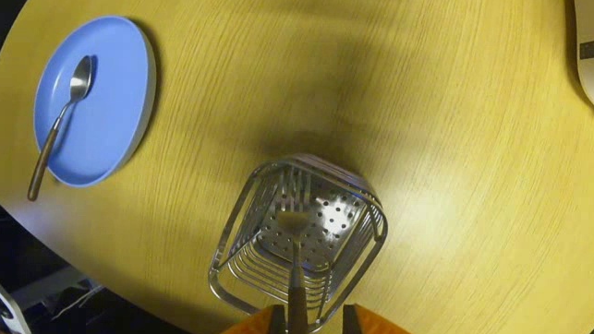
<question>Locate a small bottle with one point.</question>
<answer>There isn't a small bottle in this view.</answer>
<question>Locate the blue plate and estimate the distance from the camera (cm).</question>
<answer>(x=115, y=100), 27.7 cm</answer>
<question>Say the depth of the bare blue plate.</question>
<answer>I don't see any bare blue plate in this image.</answer>
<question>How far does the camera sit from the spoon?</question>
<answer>29.2 cm</answer>
